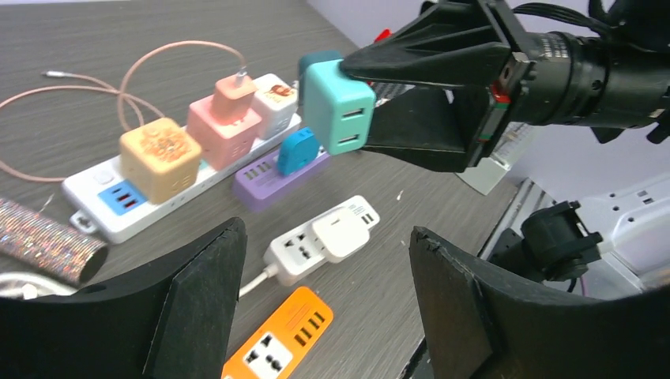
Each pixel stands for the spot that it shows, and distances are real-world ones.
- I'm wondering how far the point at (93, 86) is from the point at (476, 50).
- The estimated distance from the point at (93, 86) to the point at (476, 50) is 47.9 cm.
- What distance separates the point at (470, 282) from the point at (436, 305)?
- The actual distance between the point at (470, 282) and the point at (436, 305) is close to 2.9 cm.
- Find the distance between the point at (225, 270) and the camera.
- The point at (225, 270) lies at roughly 12.0 cm from the camera.
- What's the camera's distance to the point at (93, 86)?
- The distance from the camera to the point at (93, 86) is 44.1 cm.
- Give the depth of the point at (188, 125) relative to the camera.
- The photo places the point at (188, 125) at a depth of 38.2 cm.
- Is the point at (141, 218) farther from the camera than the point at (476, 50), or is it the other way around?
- Of the point at (141, 218) and the point at (476, 50), the more distant from the viewpoint is the point at (141, 218).
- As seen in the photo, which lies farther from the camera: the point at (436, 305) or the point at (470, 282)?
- Seen from the camera, of the point at (436, 305) and the point at (470, 282) the further one is the point at (436, 305).
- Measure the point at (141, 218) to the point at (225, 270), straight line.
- From the point at (141, 218) to the point at (225, 270) it is 26.6 cm.
